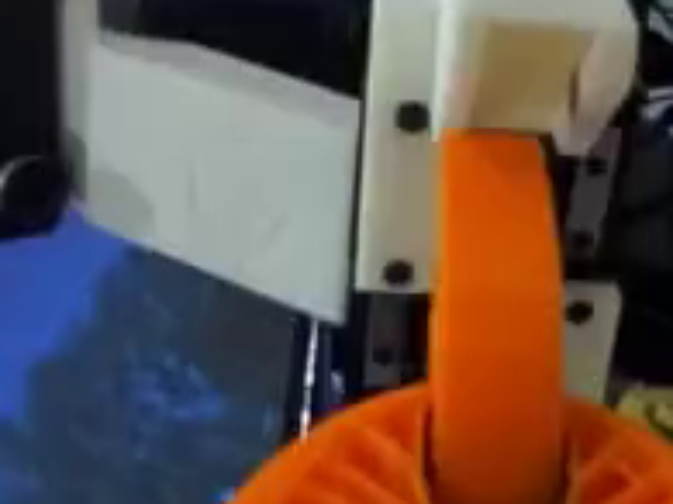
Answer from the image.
How far away does point 170,467 sit from the point where this was shot (m)? Format: JSON
Answer: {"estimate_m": 2.46}
Distance from point 188,143 to point 181,422 (m)? Format: JSON
Answer: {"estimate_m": 2.22}
Point 181,422 is how far from the camera (m)? Format: JSON
Answer: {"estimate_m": 2.51}
Estimate how far point 122,343 lies from point 170,467 in the physical scene. [m] Format: JSON
Answer: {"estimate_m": 0.29}
Estimate the camera's range to point 22,374. [m] Format: JSON
Answer: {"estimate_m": 2.55}
Along the viewing direction, how far away is point 157,378 (m)? Format: JSON
Answer: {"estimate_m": 2.56}
